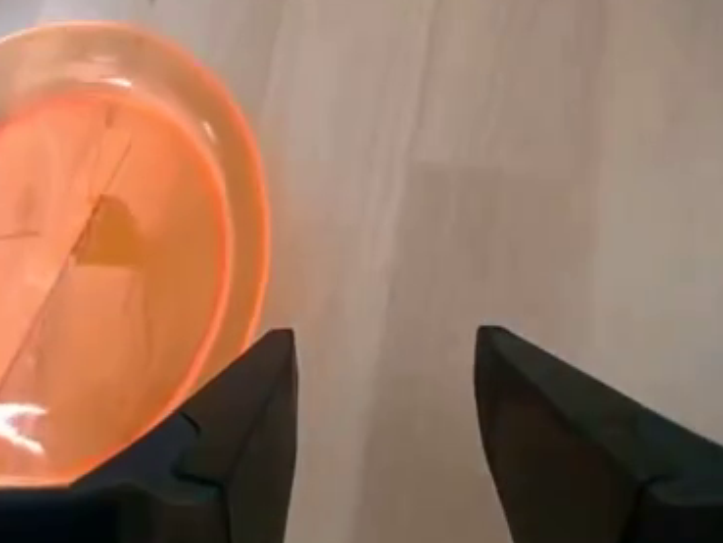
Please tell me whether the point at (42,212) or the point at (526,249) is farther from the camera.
The point at (42,212).
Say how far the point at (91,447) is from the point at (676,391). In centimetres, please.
Approximately 15 cm.
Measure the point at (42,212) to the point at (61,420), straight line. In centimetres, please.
Approximately 7 cm.
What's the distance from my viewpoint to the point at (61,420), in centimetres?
Approximately 17 cm.
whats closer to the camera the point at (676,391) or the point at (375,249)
The point at (676,391).
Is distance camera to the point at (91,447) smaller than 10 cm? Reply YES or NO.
NO.
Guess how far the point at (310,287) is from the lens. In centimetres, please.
Approximately 17 cm.
